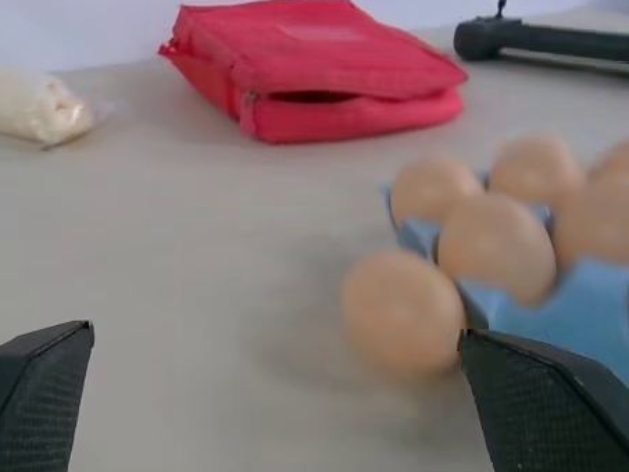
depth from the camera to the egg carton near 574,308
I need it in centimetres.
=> 17.6cm.
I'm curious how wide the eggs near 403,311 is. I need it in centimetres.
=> 3.8cm.
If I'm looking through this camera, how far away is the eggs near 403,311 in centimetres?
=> 17.3cm.
